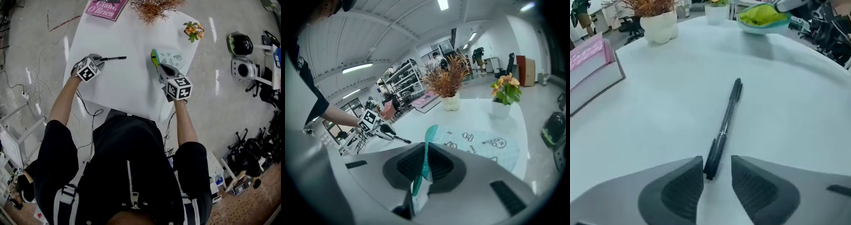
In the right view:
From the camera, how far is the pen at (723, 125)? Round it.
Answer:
Approx. 13 centimeters
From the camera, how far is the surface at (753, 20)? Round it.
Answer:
Approx. 21 centimeters
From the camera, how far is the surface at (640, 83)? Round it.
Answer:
Approx. 19 centimeters
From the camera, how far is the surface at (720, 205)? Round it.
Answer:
Approx. 10 centimeters
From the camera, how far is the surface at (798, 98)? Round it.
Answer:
Approx. 16 centimeters
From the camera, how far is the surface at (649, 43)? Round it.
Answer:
Approx. 29 centimeters
